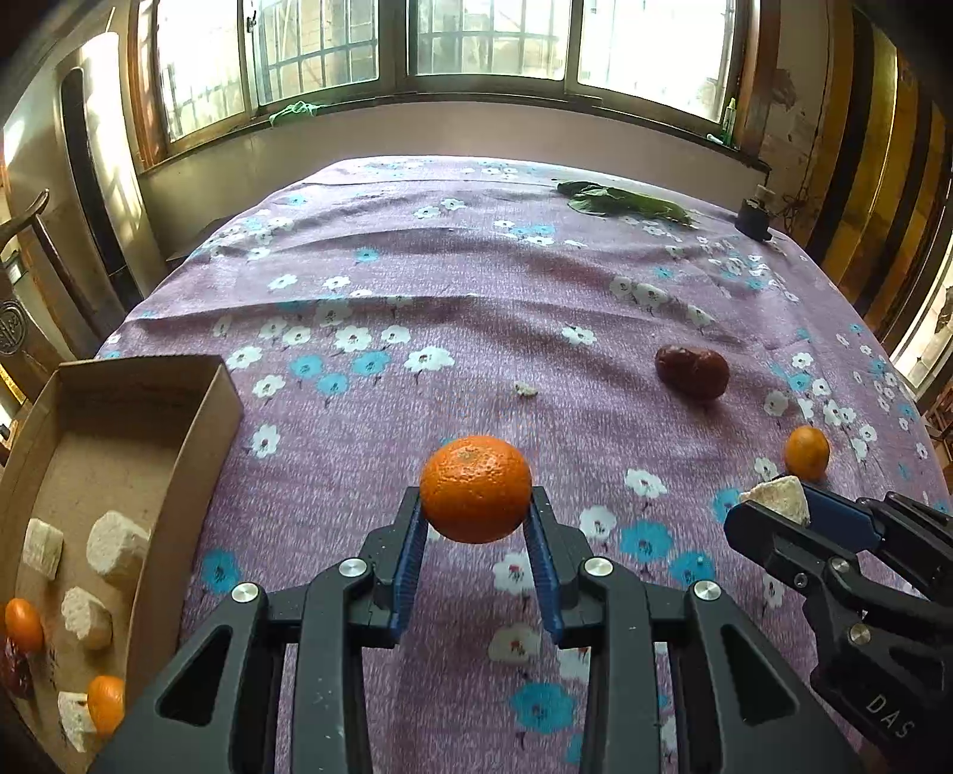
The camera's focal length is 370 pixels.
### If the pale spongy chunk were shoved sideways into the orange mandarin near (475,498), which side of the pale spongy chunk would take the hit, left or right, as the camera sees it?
left

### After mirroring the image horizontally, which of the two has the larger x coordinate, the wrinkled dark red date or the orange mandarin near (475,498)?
the orange mandarin

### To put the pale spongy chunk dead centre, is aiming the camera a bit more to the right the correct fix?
yes

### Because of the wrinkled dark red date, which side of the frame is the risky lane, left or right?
right

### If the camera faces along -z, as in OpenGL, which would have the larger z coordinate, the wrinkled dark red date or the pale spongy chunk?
the pale spongy chunk

